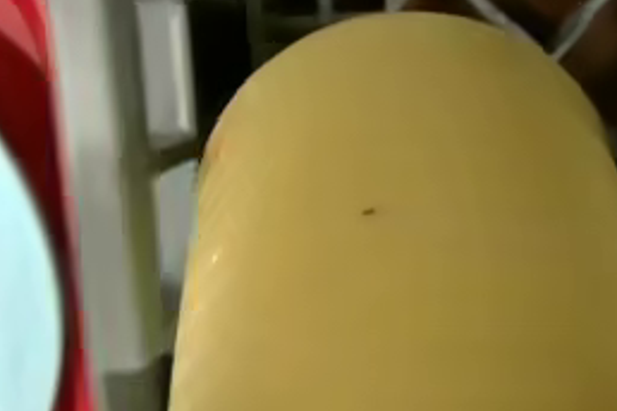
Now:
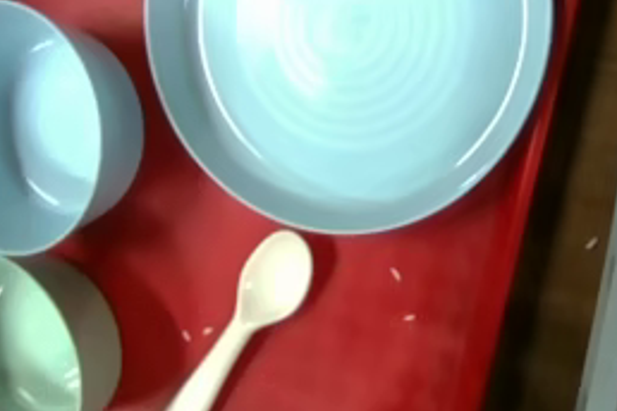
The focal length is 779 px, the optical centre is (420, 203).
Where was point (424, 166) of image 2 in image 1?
out of view
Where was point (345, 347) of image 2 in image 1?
out of view
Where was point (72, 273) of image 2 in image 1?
out of view
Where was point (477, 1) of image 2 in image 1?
out of view
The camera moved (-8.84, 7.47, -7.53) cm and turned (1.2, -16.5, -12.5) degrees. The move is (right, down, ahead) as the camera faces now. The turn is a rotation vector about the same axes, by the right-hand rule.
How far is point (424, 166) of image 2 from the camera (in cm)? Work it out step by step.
Same point in image 1: out of view, so can't triangulate
Depth ≈ 34.0 cm
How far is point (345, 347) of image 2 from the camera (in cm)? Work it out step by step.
Same point in image 1: out of view, so can't triangulate
Depth ≈ 36.9 cm
